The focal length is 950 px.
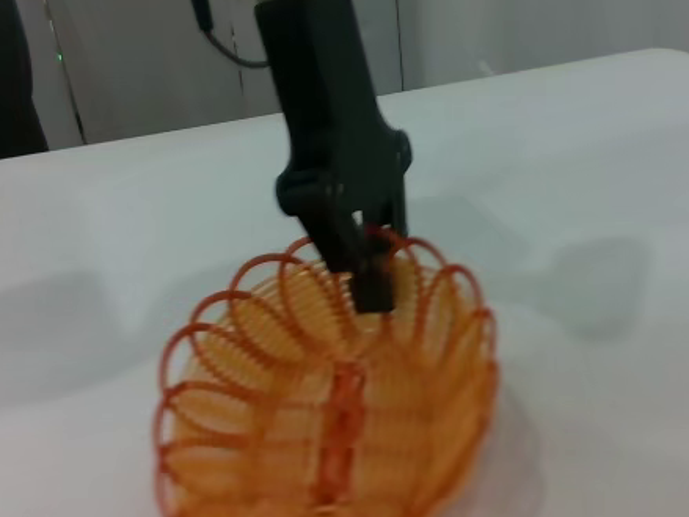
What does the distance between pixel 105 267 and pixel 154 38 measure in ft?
3.11

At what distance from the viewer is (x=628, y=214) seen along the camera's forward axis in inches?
20.85

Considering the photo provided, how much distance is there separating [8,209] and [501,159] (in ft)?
0.98

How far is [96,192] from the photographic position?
0.58 metres

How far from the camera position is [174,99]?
145.7 centimetres

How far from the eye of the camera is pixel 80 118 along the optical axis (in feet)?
4.74

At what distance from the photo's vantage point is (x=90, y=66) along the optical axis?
55.85 inches

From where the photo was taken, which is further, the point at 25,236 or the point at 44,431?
the point at 25,236

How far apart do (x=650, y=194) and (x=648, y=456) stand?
0.22m

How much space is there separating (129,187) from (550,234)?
255 mm

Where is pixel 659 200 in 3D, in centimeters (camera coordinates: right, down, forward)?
(18.1, -3.3, 54.2)

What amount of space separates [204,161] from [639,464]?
34.8cm

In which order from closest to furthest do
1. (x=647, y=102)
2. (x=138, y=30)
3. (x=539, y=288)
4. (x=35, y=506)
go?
(x=35, y=506)
(x=539, y=288)
(x=647, y=102)
(x=138, y=30)

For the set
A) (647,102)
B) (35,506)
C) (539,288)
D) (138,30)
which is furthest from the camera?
(138,30)

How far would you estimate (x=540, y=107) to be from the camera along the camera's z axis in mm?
659

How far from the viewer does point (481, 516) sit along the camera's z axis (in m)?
0.35

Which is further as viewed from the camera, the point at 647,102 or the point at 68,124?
the point at 68,124

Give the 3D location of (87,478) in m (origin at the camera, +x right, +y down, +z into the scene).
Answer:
(-0.102, 0.087, 0.381)

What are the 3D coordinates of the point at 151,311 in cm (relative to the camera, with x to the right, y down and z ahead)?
(-9.6, 2.7, 47.5)

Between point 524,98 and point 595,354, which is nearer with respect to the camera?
point 595,354

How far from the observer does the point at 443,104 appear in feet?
2.20

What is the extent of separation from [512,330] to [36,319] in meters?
0.23

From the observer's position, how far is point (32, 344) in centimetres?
45.8
